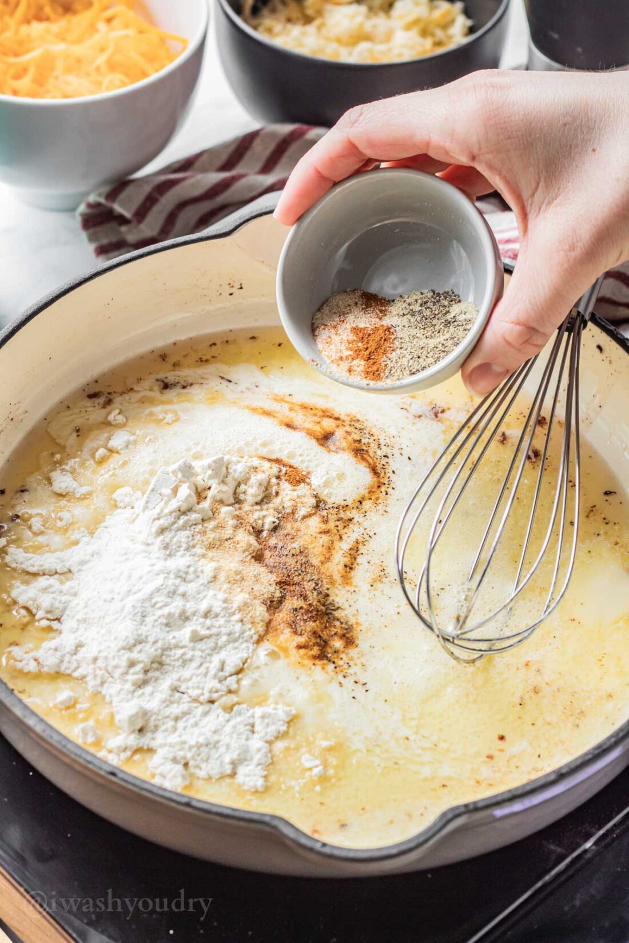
Q: What distance separates the spot at <194, 656> from the camera? Measure in cm. Roughly is fine. Say it as you would aloud.
A: forty-five centimetres
Q: Give me the direct distance from the gray ceramic bowl rim at <477, 323> to the spot at <281, 365>. Measure in cm. Roughly is fine. Say it as you would aloud.
A: twelve centimetres
Q: Distance of the small gray bowl at <387, 258> from camera < 100 centimetres?
A: yes
Q: How far does the gray ceramic bowl rim at <477, 323> lie from the point of view of this shot? Measure in cm. Roughly is fine. Say it as you would aloud.
A: forty-four centimetres
Q: Which sits closer to the camera, the flour pile at <167, 618> or the spot at <281, 365>, in this frame?
A: the flour pile at <167, 618>
